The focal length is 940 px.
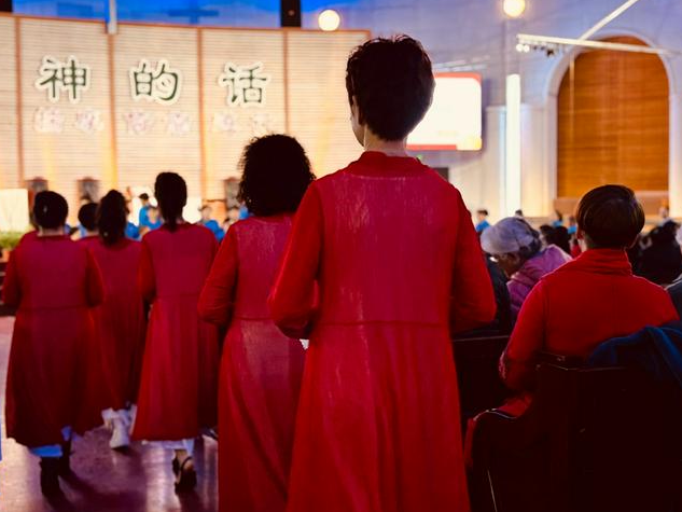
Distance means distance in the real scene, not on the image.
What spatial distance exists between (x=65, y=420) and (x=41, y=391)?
19 centimetres

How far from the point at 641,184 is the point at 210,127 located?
26.0 ft

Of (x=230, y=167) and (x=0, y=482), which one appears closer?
(x=0, y=482)

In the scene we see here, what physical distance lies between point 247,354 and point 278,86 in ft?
47.6

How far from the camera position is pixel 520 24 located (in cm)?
1691

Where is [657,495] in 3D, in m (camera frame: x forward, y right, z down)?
(2.78, 0.94, 0.71)

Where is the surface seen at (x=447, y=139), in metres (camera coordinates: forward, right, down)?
(17.15, 1.95, -2.13)

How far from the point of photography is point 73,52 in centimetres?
1612

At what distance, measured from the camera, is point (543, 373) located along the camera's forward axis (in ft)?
8.68

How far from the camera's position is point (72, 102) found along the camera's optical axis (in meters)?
16.2

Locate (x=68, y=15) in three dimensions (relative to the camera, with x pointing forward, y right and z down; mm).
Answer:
(17763, -5120, -4516)

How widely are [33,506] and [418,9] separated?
15069 mm

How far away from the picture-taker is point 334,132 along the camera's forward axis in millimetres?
17610

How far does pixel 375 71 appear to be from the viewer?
2.06 m

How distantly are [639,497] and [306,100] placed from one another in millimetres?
15198

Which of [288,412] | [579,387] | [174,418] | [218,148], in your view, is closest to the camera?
[579,387]

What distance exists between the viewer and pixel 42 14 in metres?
17.6

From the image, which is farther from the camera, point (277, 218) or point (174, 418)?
point (174, 418)

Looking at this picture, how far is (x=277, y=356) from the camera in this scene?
326 cm

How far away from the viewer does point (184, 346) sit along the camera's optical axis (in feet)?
14.5

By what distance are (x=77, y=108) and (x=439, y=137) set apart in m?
6.38

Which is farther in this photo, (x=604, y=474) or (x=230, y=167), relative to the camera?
(x=230, y=167)

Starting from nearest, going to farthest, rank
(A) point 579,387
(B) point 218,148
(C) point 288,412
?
(A) point 579,387, (C) point 288,412, (B) point 218,148
